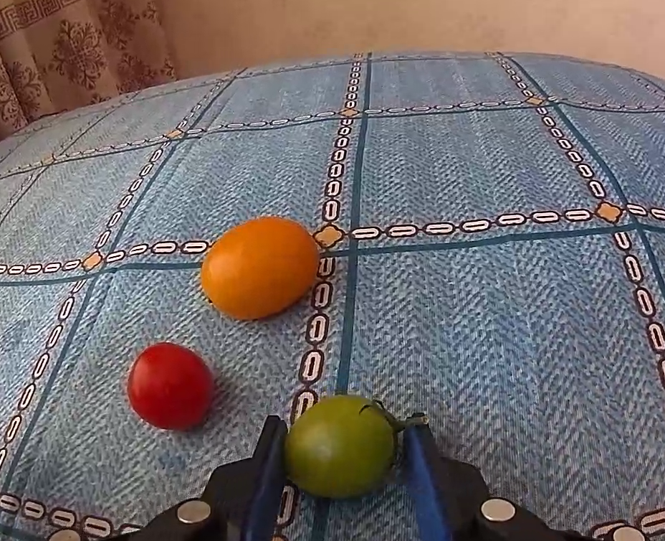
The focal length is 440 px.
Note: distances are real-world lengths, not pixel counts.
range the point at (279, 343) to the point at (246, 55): 99.4 cm
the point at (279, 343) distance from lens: 15.5 cm
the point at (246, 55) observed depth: 96.4 cm
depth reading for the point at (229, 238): 15.5 cm
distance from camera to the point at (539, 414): 11.7 cm
